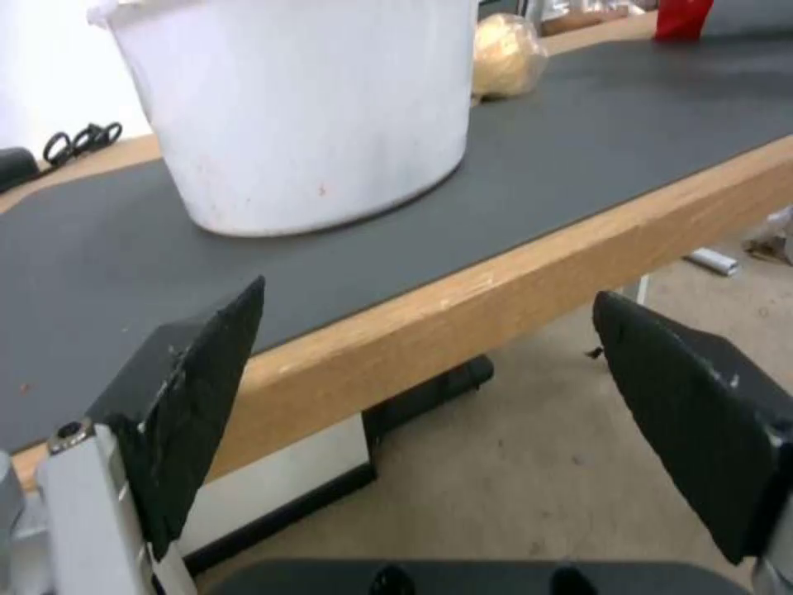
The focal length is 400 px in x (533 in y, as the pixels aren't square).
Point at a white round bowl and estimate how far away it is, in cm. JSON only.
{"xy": [298, 107], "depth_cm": 17.6}
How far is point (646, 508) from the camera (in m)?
0.913
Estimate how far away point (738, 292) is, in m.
1.398
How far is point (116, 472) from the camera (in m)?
0.066
